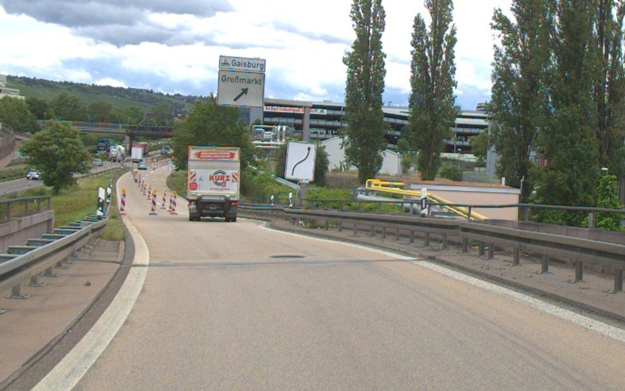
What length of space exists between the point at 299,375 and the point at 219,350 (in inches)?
58.0

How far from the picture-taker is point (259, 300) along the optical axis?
1220 centimetres

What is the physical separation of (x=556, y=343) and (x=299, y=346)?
96.3 inches

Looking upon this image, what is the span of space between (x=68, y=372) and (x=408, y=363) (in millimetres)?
2808

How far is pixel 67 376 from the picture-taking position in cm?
753

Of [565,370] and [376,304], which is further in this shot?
[376,304]

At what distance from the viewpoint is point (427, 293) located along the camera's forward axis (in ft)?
41.9

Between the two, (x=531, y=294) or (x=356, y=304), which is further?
(x=531, y=294)

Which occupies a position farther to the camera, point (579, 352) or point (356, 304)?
point (356, 304)

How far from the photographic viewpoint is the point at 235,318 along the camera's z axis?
1071 centimetres

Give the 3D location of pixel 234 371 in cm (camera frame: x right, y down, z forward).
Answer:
(-64, 138, 769)

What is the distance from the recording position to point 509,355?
26.6ft

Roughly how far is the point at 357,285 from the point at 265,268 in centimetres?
309

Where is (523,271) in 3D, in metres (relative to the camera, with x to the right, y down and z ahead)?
(3.45, 1.19, 14.91)

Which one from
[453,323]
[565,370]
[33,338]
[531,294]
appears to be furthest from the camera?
[531,294]

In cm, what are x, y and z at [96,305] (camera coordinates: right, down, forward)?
(-268, 130, 1167)

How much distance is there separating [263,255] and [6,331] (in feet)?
34.7

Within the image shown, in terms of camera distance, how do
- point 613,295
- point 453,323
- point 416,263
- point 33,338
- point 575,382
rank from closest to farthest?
1. point 575,382
2. point 33,338
3. point 453,323
4. point 613,295
5. point 416,263

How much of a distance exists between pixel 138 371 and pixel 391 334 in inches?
112

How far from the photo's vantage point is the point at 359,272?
15924mm

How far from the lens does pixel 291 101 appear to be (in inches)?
2189

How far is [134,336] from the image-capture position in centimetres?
945

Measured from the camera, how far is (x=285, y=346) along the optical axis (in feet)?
28.9
